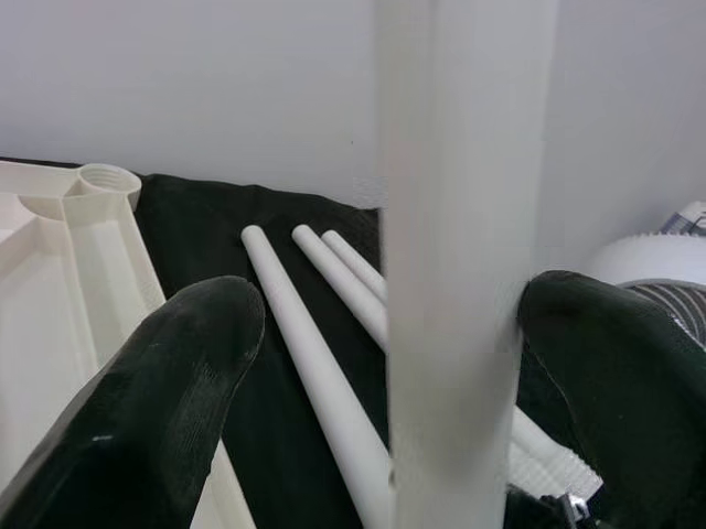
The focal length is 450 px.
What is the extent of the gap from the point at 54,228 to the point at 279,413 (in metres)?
0.23

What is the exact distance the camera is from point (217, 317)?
3.10 inches

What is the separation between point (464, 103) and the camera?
0.08 m

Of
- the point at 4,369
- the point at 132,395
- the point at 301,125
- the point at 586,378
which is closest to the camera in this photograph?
the point at 132,395

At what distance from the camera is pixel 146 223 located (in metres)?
0.43

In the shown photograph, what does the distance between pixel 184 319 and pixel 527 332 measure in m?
0.07

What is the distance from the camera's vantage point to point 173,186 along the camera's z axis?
505mm

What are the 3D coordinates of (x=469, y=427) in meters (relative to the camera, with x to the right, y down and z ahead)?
(0.024, 0.035, 0.098)

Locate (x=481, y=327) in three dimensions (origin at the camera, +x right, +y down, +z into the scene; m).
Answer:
(0.026, 0.013, 0.093)

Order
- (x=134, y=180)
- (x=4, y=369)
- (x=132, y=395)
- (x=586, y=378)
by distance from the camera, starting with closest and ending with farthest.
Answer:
(x=132, y=395)
(x=586, y=378)
(x=4, y=369)
(x=134, y=180)

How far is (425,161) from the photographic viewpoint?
3.31 inches

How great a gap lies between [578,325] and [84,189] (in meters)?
0.44

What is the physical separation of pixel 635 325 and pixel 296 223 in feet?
1.72

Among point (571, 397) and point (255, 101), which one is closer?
point (571, 397)

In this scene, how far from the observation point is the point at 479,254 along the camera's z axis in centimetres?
8.9

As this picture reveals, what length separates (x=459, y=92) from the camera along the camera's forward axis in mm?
79

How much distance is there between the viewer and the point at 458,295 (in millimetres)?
91

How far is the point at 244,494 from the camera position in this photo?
0.830 feet

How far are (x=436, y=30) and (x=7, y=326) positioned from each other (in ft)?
1.05

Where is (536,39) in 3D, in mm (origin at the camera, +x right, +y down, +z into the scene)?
(32, -41, 81)

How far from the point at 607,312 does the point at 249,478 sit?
0.25 meters

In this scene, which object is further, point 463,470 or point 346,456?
point 346,456

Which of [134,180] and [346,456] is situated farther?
[134,180]
